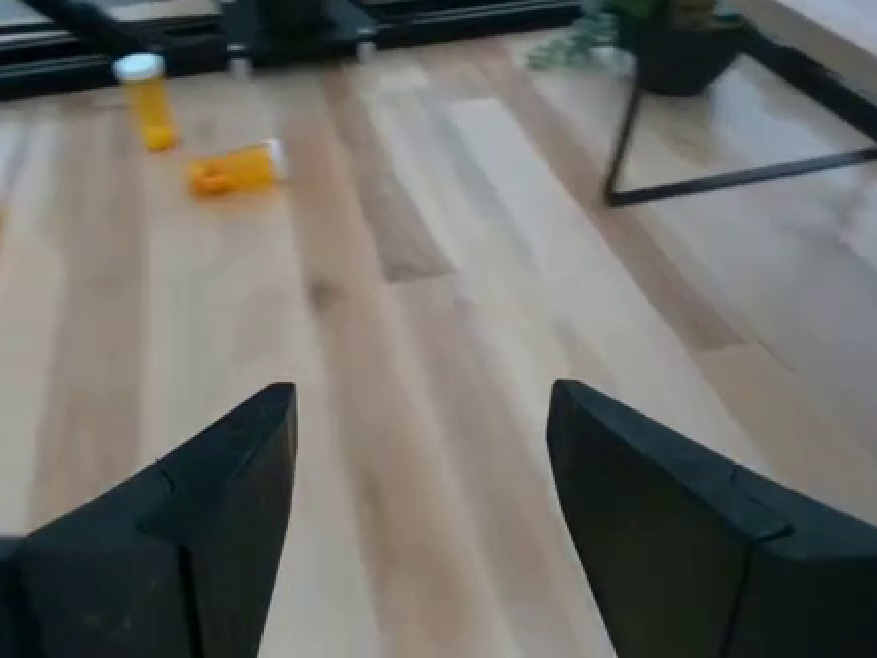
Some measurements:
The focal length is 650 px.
how far should the hand go to the side and up or down to be in front of the small orange medicine bottle @ (139, 71)
0.160 m left, 0.046 m up
Measured only along the gripper's pointing direction, how far away from the fingertips is the small orange medicine bottle @ (139, 71)?
0.359 m
